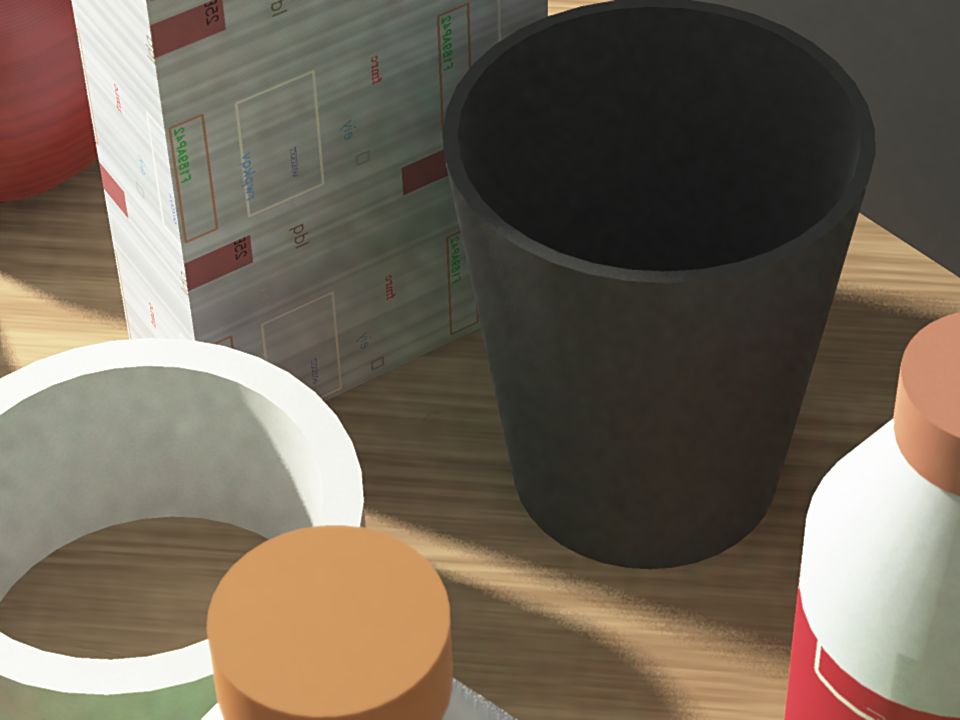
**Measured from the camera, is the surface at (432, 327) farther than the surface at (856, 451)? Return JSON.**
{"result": true}

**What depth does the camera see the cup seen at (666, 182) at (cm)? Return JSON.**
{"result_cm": 55.3}

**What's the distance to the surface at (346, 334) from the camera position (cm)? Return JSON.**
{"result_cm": 57.4}

